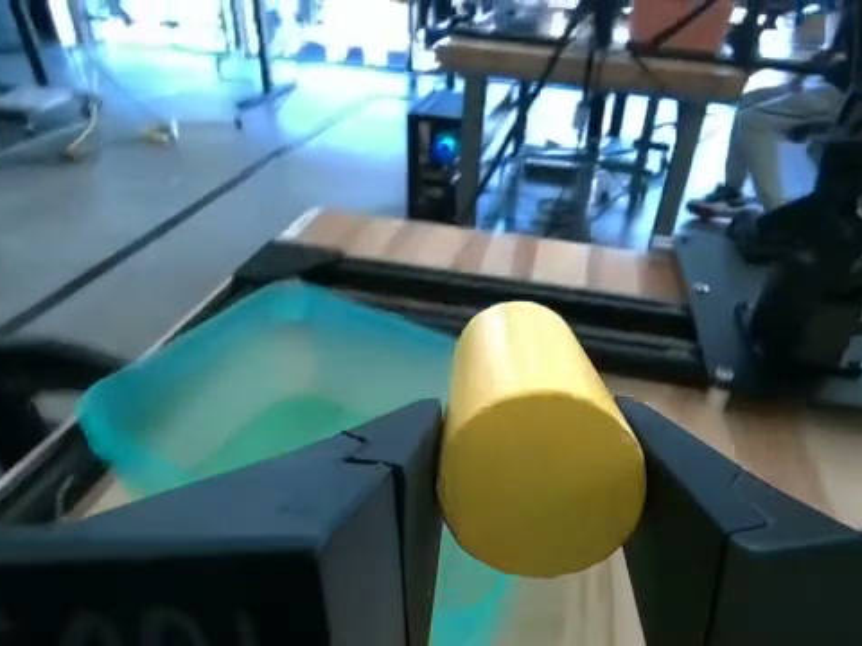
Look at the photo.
Input: Planning a pinch grasp on the block at (539, 440): how wide is it?
A: 0.028 m B: 0.015 m C: 0.052 m D: 0.095 m
Output: A
Input: closer one? the block at (539, 440) / the teal tray at (275, 386)
A: the teal tray B: the block
Output: B
